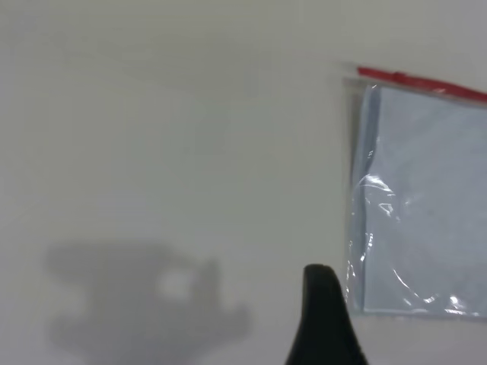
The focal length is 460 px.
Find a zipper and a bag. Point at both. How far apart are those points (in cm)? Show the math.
Zipper: pixel (426, 85), depth ≈ 49.3 cm
Bag: pixel (426, 198), depth ≈ 47.3 cm
Gap in the image plane ≈ 11.8 cm
Depth gap = 49.3 − 47.3 = 2.0 cm
Total distance = √(gap in the image plane² + depth gap²) = √(11.8² + 2.0²) = 12.0 cm
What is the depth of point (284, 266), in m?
0.430
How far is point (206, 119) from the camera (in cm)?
44.2
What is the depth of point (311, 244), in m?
0.440
